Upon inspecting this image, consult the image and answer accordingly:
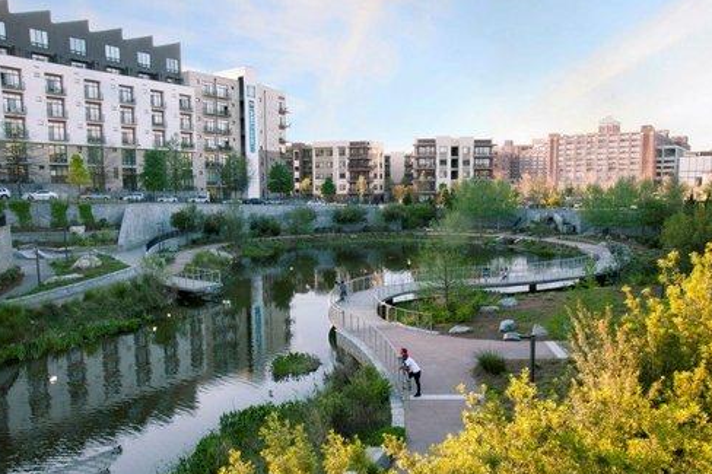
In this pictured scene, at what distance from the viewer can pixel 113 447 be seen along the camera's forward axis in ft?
52.2

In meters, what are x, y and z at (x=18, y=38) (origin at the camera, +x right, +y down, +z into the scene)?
(-38.29, -22.46, 64.58)

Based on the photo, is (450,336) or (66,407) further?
(450,336)

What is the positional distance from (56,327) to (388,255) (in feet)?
121

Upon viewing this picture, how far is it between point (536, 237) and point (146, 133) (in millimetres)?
50692

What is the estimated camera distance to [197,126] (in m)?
80.7

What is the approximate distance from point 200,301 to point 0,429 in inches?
697

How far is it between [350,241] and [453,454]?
62.9 meters

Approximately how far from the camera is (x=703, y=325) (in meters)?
8.84

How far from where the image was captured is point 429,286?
28.4 m

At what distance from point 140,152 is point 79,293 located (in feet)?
151

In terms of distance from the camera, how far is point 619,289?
29.1 metres

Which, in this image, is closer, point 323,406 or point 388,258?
point 323,406

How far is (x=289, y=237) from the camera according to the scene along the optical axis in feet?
222

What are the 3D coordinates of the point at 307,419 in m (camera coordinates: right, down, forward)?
(-1.32, 4.92, 14.92)

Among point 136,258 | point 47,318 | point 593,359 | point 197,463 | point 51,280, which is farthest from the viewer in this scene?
point 136,258

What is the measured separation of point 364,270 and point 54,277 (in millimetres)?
24352

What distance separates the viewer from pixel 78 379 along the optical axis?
21574 millimetres

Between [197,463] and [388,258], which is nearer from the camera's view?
[197,463]

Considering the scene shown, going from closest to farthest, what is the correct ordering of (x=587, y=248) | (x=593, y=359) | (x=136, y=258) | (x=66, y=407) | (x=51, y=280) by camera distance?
(x=593, y=359) → (x=66, y=407) → (x=51, y=280) → (x=136, y=258) → (x=587, y=248)

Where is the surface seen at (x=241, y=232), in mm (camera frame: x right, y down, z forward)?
(-12270, -444, 60122)

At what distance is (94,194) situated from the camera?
63.9m

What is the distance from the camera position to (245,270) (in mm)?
47941
